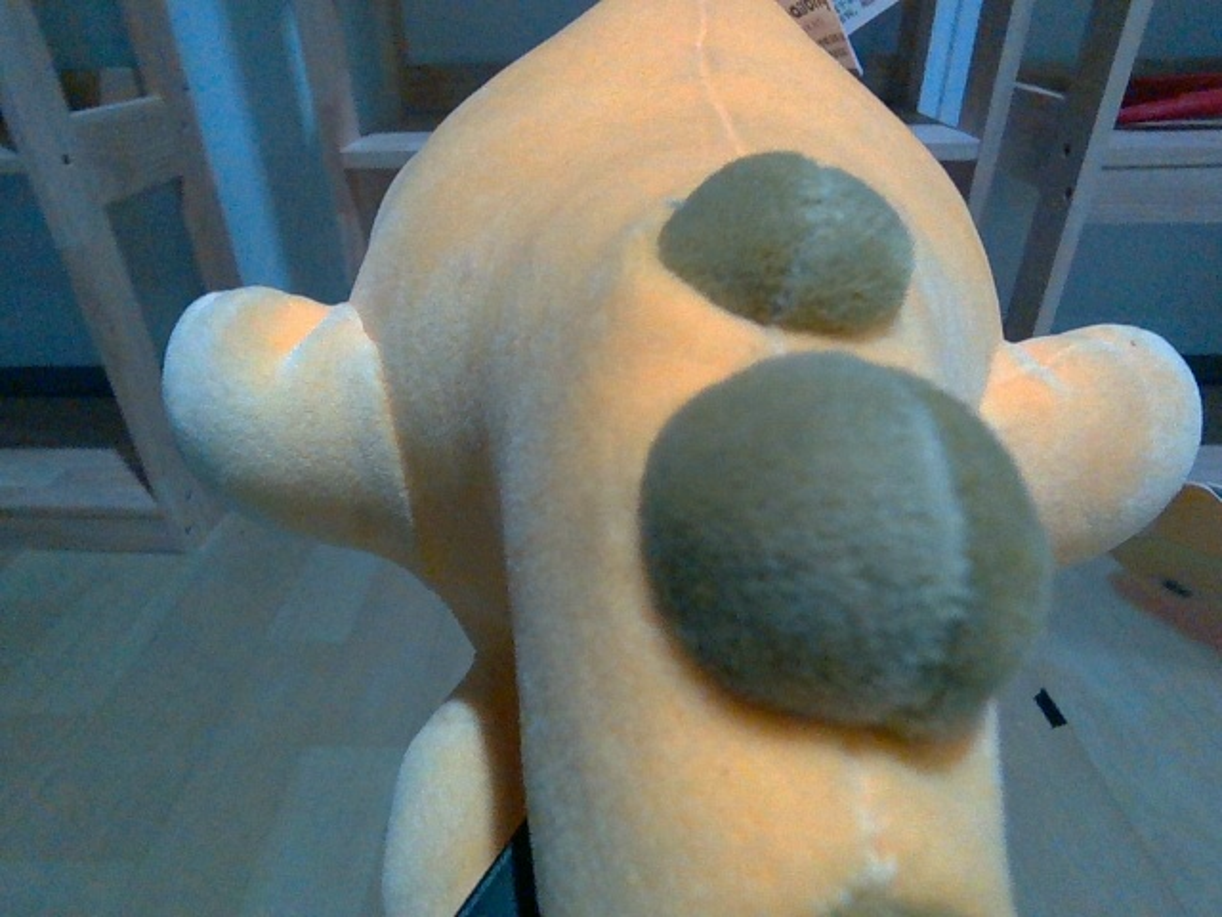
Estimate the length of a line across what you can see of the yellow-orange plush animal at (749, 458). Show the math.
Physical size ≈ 16.1 cm
Edges: (191, 458), (1190, 458)
Apparent size = 1190 - 191 = 999 px
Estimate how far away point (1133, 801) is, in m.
0.667
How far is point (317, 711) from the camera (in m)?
0.759
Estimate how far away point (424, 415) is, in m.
0.106
